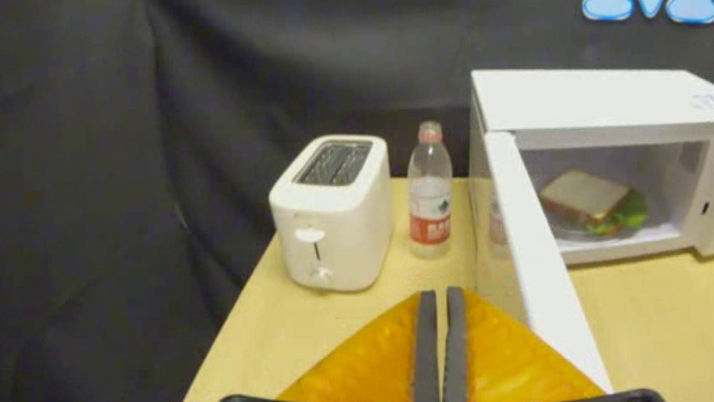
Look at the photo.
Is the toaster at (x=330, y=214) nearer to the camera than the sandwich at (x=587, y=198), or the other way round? The toaster.
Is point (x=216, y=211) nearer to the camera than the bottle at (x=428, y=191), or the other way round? The bottle at (x=428, y=191).
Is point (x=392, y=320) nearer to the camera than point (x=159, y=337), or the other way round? Point (x=392, y=320).
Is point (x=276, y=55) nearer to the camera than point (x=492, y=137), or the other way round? Point (x=492, y=137).
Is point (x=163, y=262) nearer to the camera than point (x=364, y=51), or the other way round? Point (x=364, y=51).
